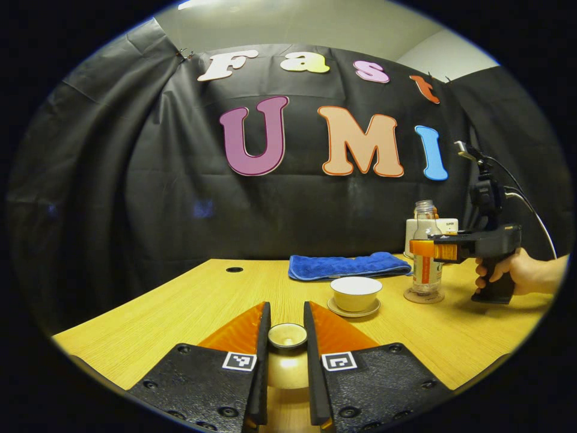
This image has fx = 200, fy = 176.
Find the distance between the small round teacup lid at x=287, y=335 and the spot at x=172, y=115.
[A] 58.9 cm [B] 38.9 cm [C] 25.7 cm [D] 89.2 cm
[D] 89.2 cm
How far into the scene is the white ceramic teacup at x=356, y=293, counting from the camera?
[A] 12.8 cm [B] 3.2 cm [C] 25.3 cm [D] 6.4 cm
[C] 25.3 cm
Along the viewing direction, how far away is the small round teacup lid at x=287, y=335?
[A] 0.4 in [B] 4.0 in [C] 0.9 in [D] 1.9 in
[B] 4.0 in
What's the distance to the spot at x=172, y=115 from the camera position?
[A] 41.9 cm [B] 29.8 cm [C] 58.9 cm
[C] 58.9 cm
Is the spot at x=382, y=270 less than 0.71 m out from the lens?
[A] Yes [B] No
[A] Yes
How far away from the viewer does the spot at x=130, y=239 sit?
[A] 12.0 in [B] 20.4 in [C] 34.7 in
[B] 20.4 in
